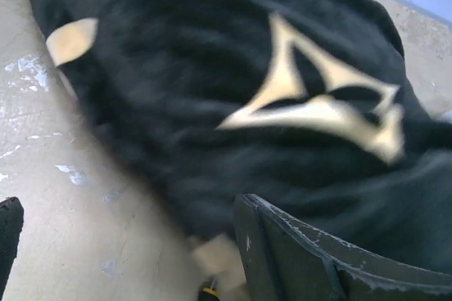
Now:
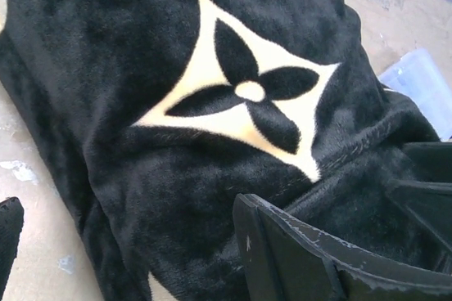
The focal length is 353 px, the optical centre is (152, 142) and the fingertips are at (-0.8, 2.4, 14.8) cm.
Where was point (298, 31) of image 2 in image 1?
[360, 54]
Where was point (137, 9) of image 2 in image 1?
[219, 30]
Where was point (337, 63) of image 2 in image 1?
[396, 84]
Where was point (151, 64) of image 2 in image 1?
[233, 76]
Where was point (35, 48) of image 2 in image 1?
[121, 64]
